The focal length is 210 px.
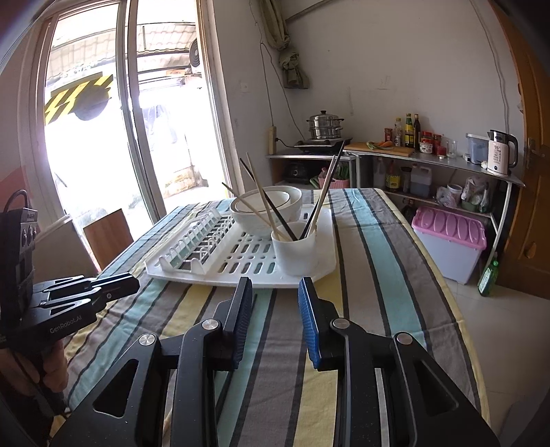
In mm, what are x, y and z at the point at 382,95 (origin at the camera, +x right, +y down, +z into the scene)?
(840, -1038, 1217)

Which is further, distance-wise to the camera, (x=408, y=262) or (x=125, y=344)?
(x=408, y=262)

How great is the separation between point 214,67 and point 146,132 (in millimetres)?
711

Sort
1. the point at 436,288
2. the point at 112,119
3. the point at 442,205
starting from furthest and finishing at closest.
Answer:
the point at 442,205 > the point at 112,119 > the point at 436,288

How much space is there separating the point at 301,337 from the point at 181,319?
7.12 inches

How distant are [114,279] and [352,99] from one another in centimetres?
185.9

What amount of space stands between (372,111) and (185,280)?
1711 millimetres

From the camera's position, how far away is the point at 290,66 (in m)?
1.456

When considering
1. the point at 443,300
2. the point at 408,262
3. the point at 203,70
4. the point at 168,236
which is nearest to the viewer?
the point at 443,300

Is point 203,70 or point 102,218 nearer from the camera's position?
point 102,218

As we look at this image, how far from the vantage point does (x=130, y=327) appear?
267 millimetres

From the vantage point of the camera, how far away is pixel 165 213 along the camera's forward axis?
1.296m

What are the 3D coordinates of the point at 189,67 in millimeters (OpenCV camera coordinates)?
(-1325, -2584, 2401)

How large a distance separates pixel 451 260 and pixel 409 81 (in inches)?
50.06

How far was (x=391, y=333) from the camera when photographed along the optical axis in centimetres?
21.1

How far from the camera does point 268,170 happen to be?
1.718 m

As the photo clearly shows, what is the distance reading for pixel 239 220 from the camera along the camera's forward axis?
0.418 metres

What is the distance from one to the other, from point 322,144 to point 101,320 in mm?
1472

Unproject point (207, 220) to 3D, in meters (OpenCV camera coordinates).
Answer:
(-0.174, -0.027, 0.545)

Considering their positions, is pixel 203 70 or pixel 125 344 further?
pixel 203 70

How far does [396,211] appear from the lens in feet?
1.568

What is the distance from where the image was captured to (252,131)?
1503mm

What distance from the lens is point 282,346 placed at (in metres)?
0.229
